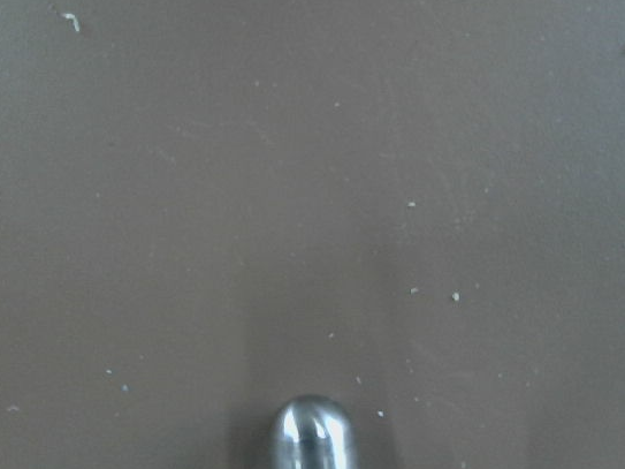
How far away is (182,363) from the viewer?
0.16 meters

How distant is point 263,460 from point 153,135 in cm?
10.5

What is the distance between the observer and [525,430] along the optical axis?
0.16m

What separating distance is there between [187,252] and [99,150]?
0.04m

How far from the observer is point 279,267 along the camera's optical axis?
164 mm

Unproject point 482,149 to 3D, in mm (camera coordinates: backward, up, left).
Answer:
(-165, 26, -52)

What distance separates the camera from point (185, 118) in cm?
16.8

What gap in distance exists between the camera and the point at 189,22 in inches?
6.68

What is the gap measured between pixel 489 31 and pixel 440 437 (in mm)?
125

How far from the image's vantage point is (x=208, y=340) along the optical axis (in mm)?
163

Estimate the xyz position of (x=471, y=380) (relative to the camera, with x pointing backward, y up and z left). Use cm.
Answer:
(-16.1, -4.4, -4.7)

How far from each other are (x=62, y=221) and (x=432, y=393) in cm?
12.5

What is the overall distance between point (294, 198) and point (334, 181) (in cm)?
1.4

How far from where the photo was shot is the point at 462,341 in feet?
0.53

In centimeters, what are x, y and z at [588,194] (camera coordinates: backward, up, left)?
(-16.4, 1.2, -8.4)

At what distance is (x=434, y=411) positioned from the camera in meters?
0.16

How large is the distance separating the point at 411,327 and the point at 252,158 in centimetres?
7.1

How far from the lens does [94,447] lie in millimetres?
162
